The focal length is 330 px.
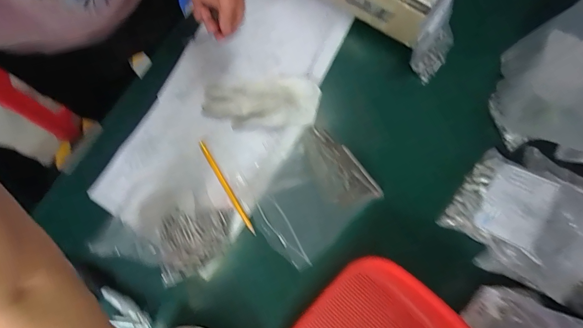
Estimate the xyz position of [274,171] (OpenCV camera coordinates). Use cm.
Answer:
(-2.7, 1.0, 49.6)

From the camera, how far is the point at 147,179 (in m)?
0.461

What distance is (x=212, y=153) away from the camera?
485 millimetres

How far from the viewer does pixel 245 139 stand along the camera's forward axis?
0.495 meters

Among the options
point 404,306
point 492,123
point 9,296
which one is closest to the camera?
point 9,296

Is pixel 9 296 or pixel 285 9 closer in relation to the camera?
pixel 9 296

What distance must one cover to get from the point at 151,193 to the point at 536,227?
51.4 centimetres

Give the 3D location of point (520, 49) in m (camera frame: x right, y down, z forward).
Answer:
(0.316, -0.161, 0.492)

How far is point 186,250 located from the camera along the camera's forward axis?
46.3cm

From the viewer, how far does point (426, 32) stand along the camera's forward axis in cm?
44.4

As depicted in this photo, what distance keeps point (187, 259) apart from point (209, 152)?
0.155 meters

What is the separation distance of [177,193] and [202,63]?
0.207m

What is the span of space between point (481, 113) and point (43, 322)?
0.601 m

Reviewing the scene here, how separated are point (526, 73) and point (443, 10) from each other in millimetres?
157

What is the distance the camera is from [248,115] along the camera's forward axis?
488 millimetres

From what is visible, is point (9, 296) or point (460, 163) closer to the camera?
point (9, 296)

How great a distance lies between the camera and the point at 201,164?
0.478 meters

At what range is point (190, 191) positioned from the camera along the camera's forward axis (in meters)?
0.467

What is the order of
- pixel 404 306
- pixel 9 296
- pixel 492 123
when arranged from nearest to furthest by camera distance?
pixel 9 296 < pixel 404 306 < pixel 492 123

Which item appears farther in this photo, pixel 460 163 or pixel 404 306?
pixel 460 163

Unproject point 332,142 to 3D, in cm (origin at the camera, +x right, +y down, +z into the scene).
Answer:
(5.8, -3.3, 50.4)

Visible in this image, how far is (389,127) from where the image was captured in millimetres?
577

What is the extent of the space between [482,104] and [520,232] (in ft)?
0.630
